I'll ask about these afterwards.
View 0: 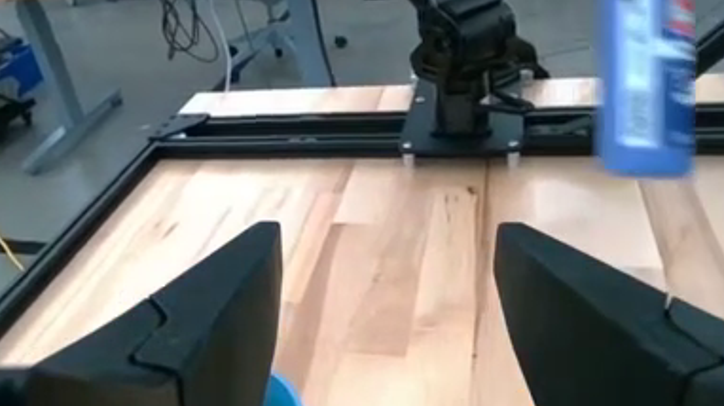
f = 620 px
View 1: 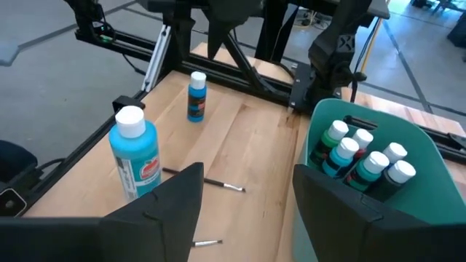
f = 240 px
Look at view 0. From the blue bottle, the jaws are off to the left as seen in the photo.
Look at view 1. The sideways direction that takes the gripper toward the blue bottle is left.
